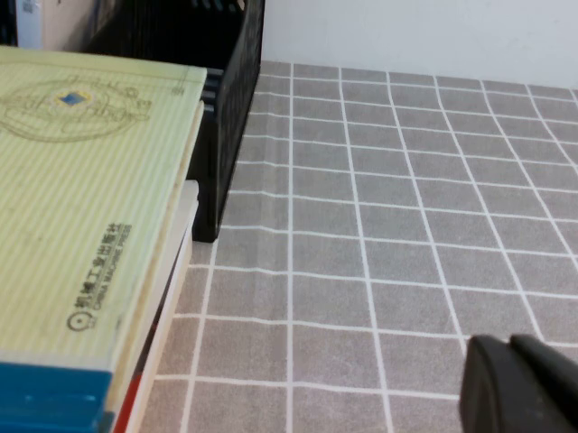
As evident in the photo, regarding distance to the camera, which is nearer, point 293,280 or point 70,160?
point 70,160

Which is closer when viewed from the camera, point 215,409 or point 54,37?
point 215,409

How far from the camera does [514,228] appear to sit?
0.393 meters

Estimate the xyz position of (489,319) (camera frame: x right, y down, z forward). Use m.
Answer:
(0.118, 0.054, 0.324)

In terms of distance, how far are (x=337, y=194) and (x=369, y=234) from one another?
4.7 cm

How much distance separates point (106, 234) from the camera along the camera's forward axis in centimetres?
18.2

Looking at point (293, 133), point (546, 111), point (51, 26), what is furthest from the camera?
point (546, 111)

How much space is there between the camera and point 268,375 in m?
0.279

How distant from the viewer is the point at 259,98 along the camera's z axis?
1.642ft

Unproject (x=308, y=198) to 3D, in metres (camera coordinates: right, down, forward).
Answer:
(0.015, -0.021, 0.394)

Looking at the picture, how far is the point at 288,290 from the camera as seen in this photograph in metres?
0.324

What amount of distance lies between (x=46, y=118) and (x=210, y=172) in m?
0.105

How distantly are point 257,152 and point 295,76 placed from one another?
0.146 meters

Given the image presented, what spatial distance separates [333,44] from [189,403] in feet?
1.321

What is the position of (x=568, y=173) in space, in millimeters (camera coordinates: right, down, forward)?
(232, -45, 457)

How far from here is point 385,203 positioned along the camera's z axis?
1.313 feet

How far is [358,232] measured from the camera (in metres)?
0.372

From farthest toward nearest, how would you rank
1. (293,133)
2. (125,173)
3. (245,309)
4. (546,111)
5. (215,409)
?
1. (546,111)
2. (293,133)
3. (245,309)
4. (215,409)
5. (125,173)

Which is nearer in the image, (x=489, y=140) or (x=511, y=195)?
(x=511, y=195)

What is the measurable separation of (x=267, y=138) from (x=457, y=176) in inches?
6.11

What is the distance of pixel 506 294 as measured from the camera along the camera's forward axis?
1.119ft

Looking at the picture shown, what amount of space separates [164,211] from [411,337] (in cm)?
17.3

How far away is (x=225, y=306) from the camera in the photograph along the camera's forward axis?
309 millimetres
